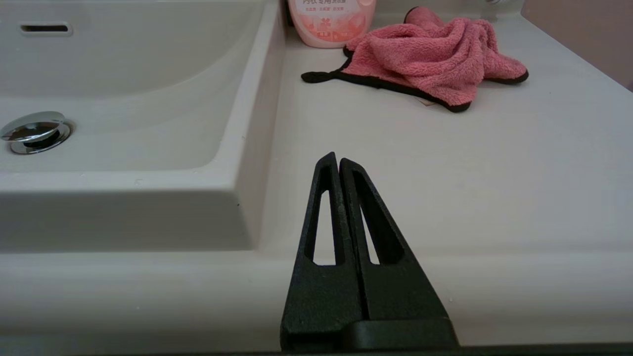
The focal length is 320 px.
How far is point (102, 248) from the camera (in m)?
0.191
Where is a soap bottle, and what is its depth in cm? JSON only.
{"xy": [331, 20], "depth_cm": 38.4}
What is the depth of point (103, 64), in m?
0.416
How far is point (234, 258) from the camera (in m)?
0.190
